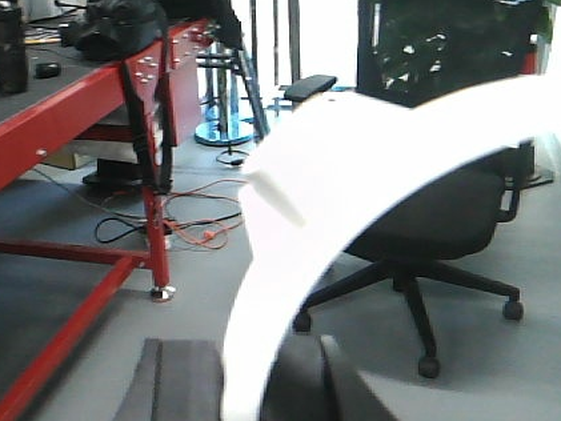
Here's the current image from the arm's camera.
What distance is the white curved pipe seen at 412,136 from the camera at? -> Approximately 0.1 metres
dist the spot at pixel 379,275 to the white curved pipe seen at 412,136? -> Approximately 1.8 metres
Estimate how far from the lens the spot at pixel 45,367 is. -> Approximately 1.5 metres
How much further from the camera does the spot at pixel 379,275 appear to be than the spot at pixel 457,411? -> Approximately 0.3 metres
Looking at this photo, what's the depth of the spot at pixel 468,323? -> Approximately 1.8 metres
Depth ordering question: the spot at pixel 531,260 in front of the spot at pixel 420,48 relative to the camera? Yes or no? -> No
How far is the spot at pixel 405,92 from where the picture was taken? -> Approximately 1.9 metres
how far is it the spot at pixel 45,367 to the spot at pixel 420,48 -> Approximately 1.3 metres
